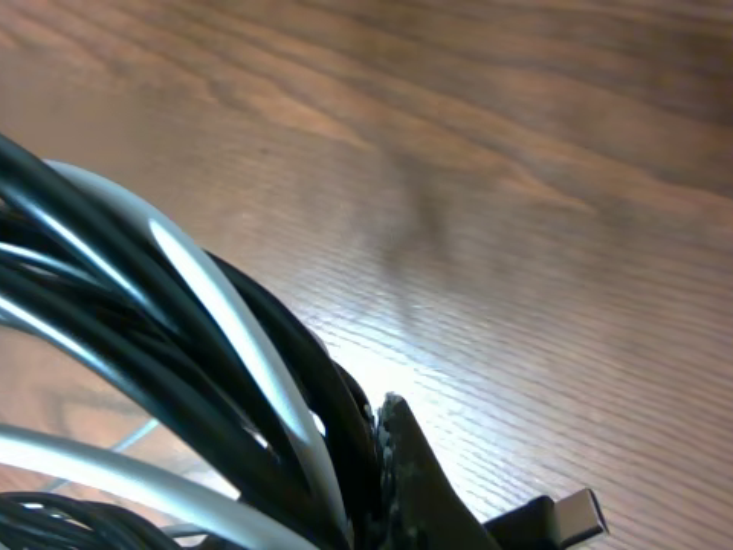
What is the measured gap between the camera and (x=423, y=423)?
0.777ft

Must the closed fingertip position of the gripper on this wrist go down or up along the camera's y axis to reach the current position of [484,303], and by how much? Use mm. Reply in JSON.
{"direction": "up", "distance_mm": 22}

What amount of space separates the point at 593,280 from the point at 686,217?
41mm

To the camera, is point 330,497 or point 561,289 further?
point 561,289

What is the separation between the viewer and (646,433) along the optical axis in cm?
20.8

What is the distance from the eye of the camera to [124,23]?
291mm

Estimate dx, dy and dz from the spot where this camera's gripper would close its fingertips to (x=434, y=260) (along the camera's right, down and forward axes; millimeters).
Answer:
(37, -41, 139)

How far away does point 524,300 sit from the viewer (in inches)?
8.72

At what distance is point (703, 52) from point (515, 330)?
13.1 centimetres

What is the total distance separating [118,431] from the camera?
0.30 meters

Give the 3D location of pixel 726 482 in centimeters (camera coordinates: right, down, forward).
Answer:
(13.9, 8.0, 19.9)

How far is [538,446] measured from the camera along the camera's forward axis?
22.1cm

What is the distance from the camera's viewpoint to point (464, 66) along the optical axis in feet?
0.75

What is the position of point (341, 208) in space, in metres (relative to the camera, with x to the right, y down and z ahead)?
(-0.013, -0.033, 0.248)

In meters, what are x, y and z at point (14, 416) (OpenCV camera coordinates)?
(-0.247, 0.099, 0.330)

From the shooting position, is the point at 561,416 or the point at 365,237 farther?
the point at 365,237

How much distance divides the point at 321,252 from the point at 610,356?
13.8 cm

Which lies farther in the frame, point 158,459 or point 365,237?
point 158,459

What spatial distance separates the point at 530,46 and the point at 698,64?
2.51 inches

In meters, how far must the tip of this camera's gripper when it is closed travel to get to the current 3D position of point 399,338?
0.15

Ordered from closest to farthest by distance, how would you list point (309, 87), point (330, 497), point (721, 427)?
point (330, 497), point (721, 427), point (309, 87)

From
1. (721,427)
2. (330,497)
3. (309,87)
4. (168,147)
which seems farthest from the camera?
(168,147)

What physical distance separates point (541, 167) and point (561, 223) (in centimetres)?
2.6

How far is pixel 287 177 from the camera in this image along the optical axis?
25.8cm

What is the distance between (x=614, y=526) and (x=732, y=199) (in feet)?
0.46

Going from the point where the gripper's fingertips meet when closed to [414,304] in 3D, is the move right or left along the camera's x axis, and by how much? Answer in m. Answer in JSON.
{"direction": "right", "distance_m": 0.029}

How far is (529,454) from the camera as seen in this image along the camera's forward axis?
222mm
